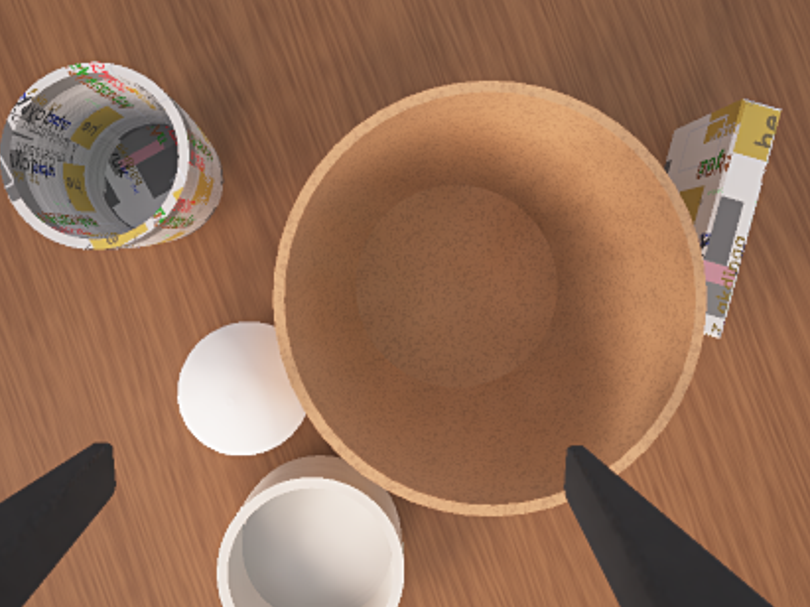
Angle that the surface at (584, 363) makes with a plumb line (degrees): 14
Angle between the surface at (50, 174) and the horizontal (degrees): 86
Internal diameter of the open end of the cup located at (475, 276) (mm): 92
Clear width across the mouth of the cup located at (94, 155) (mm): 44
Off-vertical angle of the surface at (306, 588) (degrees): 90
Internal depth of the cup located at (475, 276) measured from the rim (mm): 67
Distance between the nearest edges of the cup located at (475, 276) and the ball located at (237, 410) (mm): 9
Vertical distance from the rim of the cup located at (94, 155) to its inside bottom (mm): 45
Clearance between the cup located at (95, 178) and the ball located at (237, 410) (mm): 31
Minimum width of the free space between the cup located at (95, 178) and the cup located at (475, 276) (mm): 34
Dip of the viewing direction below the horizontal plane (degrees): 86
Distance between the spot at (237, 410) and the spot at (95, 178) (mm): 93
